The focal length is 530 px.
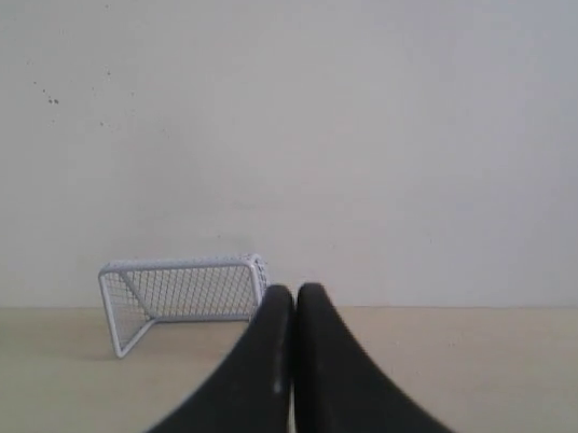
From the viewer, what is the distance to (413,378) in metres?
0.578

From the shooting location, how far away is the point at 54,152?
777 millimetres

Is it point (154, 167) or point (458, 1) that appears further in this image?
point (154, 167)

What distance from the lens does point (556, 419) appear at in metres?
0.495

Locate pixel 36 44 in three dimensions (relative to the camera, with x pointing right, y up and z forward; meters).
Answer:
(-0.343, 0.234, 0.721)

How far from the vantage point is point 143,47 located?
0.681 meters

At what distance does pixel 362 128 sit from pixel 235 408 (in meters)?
0.597

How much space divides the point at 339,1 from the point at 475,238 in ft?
1.083

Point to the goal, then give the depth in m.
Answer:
(177,289), 0.764 m

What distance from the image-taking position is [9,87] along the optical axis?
75.6 centimetres

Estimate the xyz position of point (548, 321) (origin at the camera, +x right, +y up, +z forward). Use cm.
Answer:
(30.8, -12.4, 64.0)

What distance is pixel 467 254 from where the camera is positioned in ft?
2.197

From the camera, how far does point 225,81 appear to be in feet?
2.195

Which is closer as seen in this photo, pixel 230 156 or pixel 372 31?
pixel 372 31

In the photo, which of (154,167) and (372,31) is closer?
(372,31)

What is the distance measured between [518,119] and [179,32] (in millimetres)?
421

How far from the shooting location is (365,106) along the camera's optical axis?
635mm

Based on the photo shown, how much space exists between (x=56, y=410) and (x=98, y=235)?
10.51 inches
